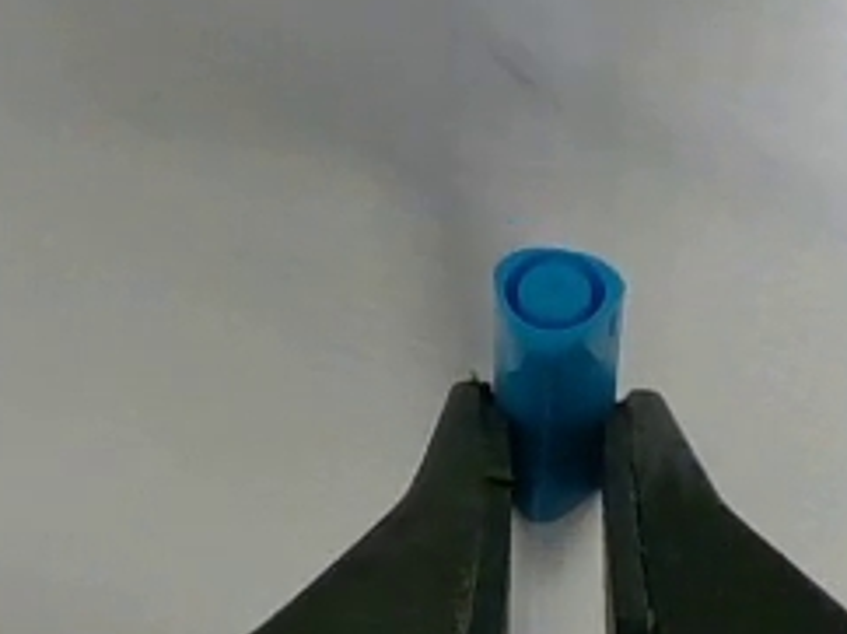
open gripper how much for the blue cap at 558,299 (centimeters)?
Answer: roughly 1.1 centimeters
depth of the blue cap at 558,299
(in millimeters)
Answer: roughly 121 millimeters
